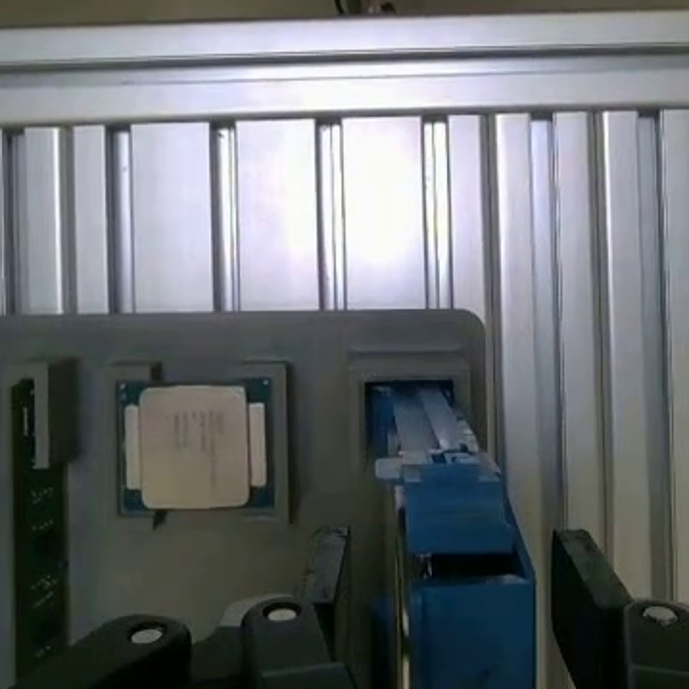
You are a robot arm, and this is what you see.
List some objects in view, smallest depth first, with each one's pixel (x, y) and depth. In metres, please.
green RAM module: [39, 494]; 0.254 m
CPU processor: [196, 446]; 0.256 m

